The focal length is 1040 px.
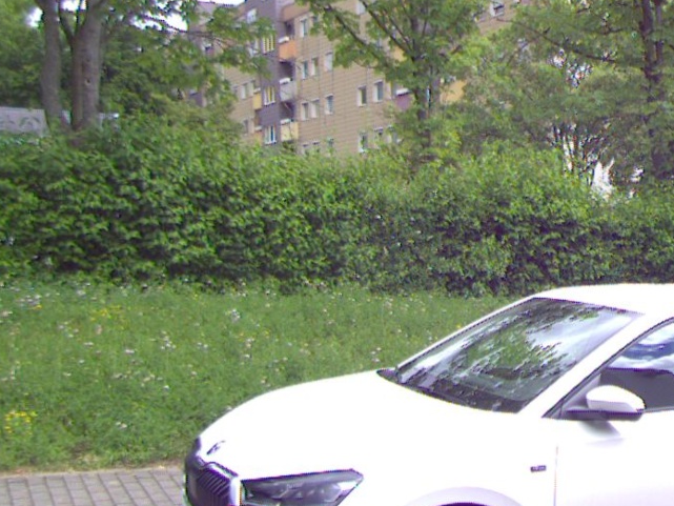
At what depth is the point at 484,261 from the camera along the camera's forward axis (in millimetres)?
11839

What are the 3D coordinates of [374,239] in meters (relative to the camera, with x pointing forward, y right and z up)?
(11.65, 0.46, 0.14)

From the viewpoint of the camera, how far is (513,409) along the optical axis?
13.2 ft

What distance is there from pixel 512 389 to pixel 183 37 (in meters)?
9.39

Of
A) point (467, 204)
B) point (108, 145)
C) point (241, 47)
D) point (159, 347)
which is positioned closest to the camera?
point (159, 347)

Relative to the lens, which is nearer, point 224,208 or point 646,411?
point 646,411

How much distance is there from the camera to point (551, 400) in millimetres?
4132

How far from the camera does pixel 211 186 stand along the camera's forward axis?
10821mm

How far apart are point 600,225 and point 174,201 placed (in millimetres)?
5438

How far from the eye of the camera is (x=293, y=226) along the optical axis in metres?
11.2

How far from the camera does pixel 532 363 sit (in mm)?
4222

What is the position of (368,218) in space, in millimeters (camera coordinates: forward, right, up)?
(11543, 377, 362)

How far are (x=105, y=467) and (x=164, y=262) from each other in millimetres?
4021

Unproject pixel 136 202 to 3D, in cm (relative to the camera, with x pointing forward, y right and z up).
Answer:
(1051, -182, 45)

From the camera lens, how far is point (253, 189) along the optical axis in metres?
11.1

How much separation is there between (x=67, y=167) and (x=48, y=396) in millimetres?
3156

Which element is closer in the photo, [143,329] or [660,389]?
[660,389]

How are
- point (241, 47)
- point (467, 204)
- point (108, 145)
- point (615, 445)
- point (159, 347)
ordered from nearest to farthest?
point (615, 445) < point (159, 347) < point (108, 145) < point (467, 204) < point (241, 47)

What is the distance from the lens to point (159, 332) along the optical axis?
8.51m

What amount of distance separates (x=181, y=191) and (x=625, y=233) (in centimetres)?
564

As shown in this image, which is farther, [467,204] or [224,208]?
[467,204]

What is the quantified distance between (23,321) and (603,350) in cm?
568

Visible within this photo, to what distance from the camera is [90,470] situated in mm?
6834
